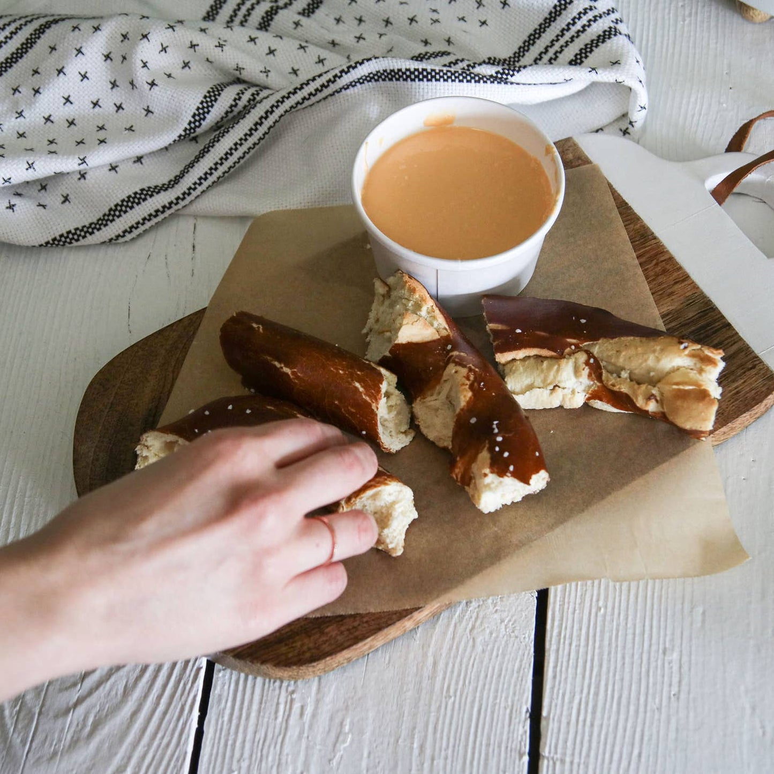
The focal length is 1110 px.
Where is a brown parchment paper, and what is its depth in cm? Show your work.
Pixel: (588, 450)
Opposite edges: (235, 259), (732, 566)
Size in pixels = √((732 - 235)² + (566 - 259)²) = 584 px
Physical size ≈ 25.4 cm
Distance = focal length × physical size / size in pixels = 1110 × 25.4 / 584 = 48.3 cm
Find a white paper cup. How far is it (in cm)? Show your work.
Pixel: (478, 270)
Opposite edges: (451, 97), (468, 313)
Size in pixels = √((468 - 451)² + (313 - 97)²) = 217 px
Physical size ≈ 9.9 cm
Distance = focal length × physical size / size in pixels = 1110 × 9.9 / 217 = 50.6 cm
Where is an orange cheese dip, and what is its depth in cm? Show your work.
Pixel: (457, 193)
Opposite edges: (362, 189), (553, 196)
Size in pixels = √((553 - 362)² + (196 - 189)²) = 191 px
Physical size ≈ 8.7 cm
Distance = focal length × physical size / size in pixels = 1110 × 8.7 / 191 = 50.6 cm
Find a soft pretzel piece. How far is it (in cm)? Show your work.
Pixel: (269, 410)
Opposite edges: (149, 431), (415, 515)
Size in pixels = √((415 - 149)² + (515 - 431)²) = 279 px
Physical size ≈ 11.9 cm
Distance = focal length × physical size / size in pixels = 1110 × 11.9 / 279 = 47.3 cm
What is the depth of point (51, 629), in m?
0.384
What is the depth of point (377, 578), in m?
0.466
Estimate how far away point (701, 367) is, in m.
0.479
